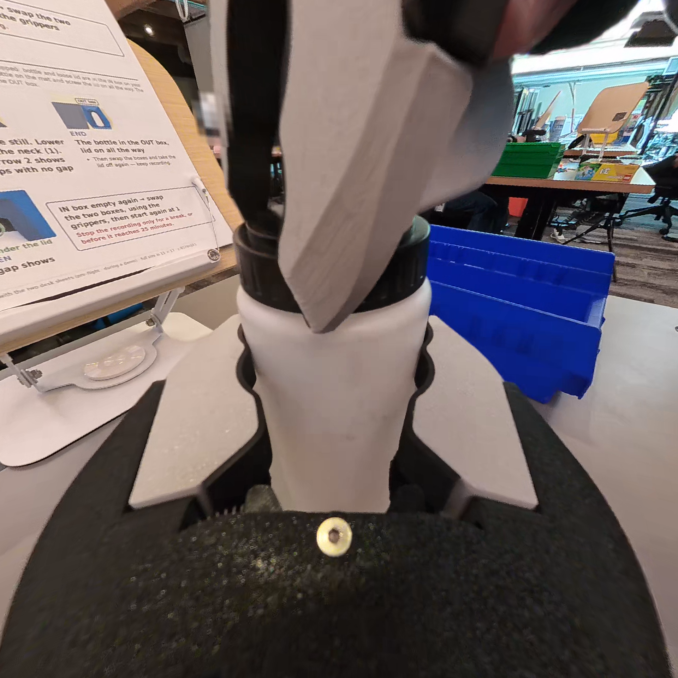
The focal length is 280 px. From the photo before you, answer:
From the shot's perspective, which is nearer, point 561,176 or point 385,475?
point 385,475

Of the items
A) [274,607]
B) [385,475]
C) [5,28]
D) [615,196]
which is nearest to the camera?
[274,607]

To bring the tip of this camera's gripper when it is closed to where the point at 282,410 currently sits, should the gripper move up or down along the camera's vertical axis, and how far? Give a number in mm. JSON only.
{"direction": "down", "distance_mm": 36}

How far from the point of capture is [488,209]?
1.798m

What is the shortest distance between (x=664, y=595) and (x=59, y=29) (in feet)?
1.970

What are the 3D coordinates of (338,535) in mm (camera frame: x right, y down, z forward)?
(0, 35, 51)

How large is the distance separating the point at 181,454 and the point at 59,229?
263 mm

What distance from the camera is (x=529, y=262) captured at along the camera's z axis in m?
0.402

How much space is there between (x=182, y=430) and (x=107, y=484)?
0.017 m

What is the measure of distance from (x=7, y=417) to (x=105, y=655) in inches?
15.40

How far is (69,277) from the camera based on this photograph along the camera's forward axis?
0.719 feet

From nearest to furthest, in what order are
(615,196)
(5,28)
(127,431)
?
(127,431), (5,28), (615,196)

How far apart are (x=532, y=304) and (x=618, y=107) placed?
225.2cm

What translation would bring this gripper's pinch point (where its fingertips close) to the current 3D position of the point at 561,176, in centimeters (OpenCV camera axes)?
(105.8, -76.3, 120.9)

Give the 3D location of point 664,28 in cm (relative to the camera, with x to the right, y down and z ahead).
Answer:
(173.3, -165.0, 151.3)

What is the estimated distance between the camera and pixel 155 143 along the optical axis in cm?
28.2

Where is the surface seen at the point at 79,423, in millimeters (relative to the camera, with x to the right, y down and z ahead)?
(-253, 82, 278)

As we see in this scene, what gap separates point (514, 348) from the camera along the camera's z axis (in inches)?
10.84

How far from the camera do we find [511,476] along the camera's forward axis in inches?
2.45

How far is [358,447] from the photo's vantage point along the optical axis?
0.358 feet

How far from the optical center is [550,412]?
281 mm

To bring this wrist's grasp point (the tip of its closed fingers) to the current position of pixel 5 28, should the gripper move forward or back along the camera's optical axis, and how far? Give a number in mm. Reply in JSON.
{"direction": "forward", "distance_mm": 74}

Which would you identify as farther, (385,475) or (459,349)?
(385,475)

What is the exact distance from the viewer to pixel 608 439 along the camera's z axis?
0.256 metres

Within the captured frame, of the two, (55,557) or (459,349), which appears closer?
(55,557)

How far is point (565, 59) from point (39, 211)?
6682 millimetres

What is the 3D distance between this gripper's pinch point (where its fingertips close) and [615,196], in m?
1.830
